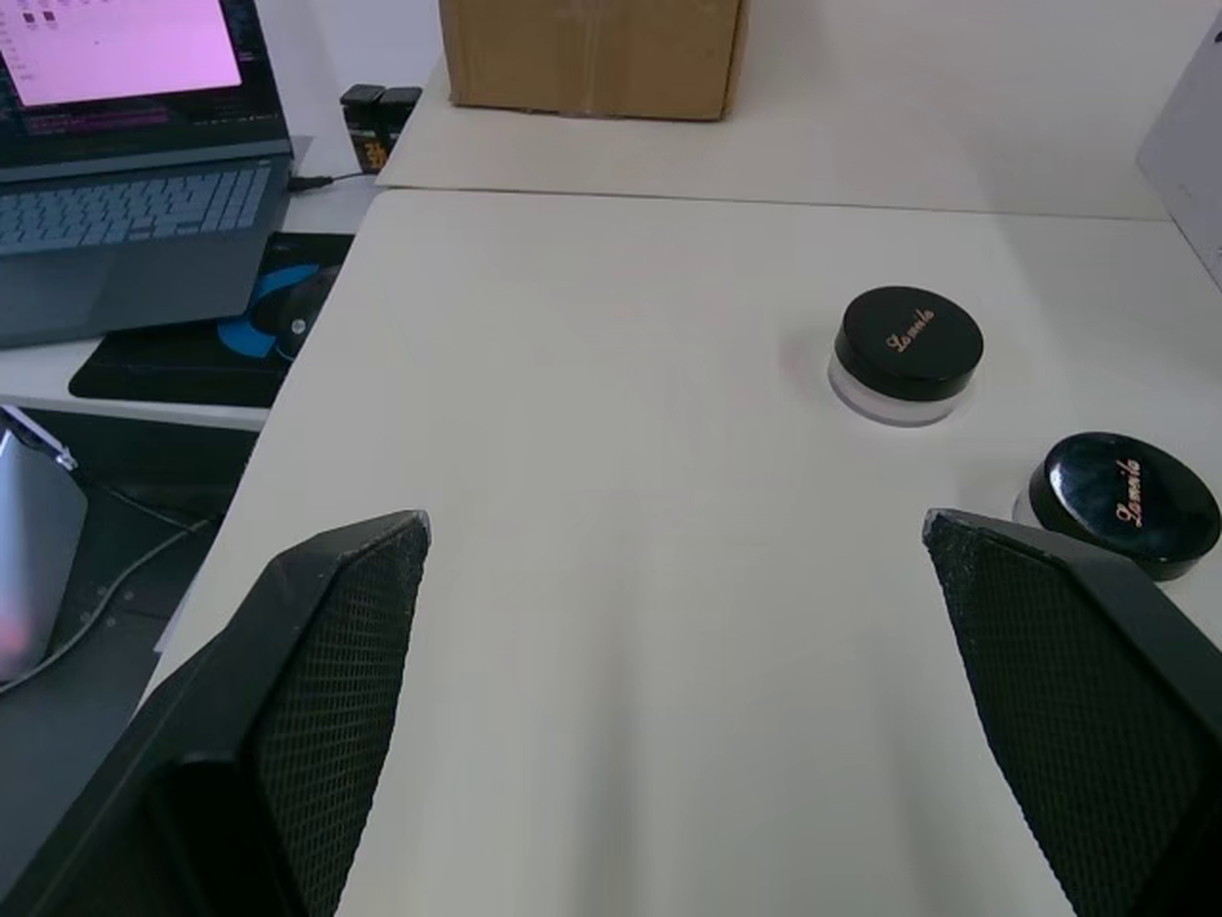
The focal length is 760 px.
The compacts seen at x=911, y=354 are roughly 5cm across.
The scene depth at the compacts seen at x=911, y=354 is 27cm.
The estimated distance from the laptop seen at x=134, y=174 to the compacts seen at x=911, y=354 is 72cm.
